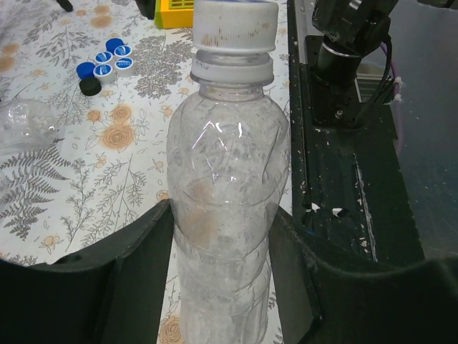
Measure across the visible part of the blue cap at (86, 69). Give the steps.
True size ≈ 2.7 cm
Opposite edges: (76, 72), (94, 68)
Size in pixels = sqrt((94 - 76)^2 + (72 - 68)^2) = 18 px
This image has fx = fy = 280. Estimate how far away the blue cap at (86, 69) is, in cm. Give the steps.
Depth = focal length * true size / size in pixels = 280 * 2.7 / 18 = 42.0 cm
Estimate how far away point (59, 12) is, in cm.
53.3
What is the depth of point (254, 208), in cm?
11.3
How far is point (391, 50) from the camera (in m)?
0.362
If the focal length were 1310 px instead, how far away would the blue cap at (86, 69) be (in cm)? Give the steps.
Depth = focal length * true size / size in pixels = 1310 * 2.7 / 18 = 196.5 cm
